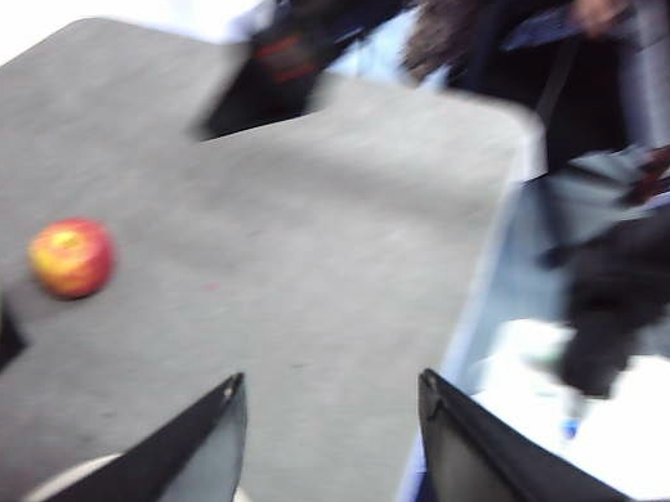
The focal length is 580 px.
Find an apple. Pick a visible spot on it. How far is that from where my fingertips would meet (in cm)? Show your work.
Where the fingertips would meet: at (332, 390), depth ≈ 13.3 cm
Apple: at (74, 256), depth ≈ 54.4 cm
Ahead = object depth - fingertip depth = 54.4 - 13.3 = 41.1 cm
Right of the fingertips ≈ -24.0 cm
Down from the fingertips ≈ -4.1 cm
Distance = √(ahead² + right² + down²) = √(41.1² + (-24.0)² + (-4.1)²) = 47.8 cm
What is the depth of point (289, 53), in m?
0.358
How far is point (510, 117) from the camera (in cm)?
81.4
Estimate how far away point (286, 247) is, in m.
0.640
